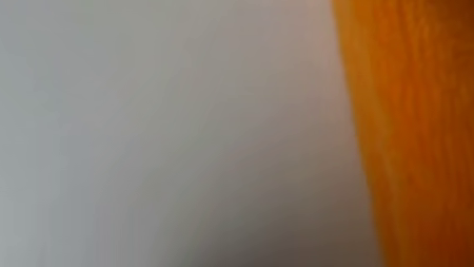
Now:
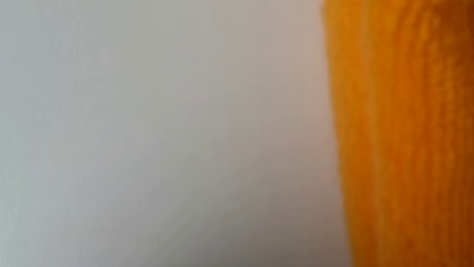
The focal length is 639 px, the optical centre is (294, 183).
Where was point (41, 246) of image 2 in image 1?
[86, 142]
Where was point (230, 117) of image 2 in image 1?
[250, 32]
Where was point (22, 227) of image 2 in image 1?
[70, 125]
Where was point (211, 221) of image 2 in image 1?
[232, 125]
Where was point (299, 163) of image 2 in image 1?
[311, 75]
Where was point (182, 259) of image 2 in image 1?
[207, 158]
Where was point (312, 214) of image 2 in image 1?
[321, 121]
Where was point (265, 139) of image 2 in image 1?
[281, 53]
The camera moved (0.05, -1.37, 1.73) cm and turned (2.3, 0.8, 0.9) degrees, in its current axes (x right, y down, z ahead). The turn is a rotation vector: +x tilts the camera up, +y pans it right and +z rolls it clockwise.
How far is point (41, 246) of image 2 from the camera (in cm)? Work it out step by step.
Match in image 1: (86, 142)
Lens distortion: small
Corrected for the turn = (86, 142) rotated by (-2.3, -0.8, -0.9) degrees = (76, 171)
Parallax in y = 171 − 246 = -75 px
Pixels from centre = 171 − 183 = -12 px
Depth = (focal length × move down − pixels from centre × move ahead) / parallax = (639 × (-1.37) − (-12) × 1.73) / (-75) = (-875.43 − (-20.76)) / (-75) = -854.67 / (-75) = 11.4 cm
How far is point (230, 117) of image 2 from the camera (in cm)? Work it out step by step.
Match in image 1: (250, 32)
Lens distortion: small
Corrected for the turn = (250, 32) rotated by (-2.3, -0.8, -0.9) degrees = (239, 59)
Parallax in y = 59 − 117 = -58 px
Pixels from centre = 59 − 183 = -124 px
Depth = (focal length × move down − pixels from centre × move ahead) / parallax = (639 × (-1.37) − (-124) × 1.73) / (-58) = (-875.43 − (-214.52)) / (-58) = -660.91 / (-58) = 11.4 cm
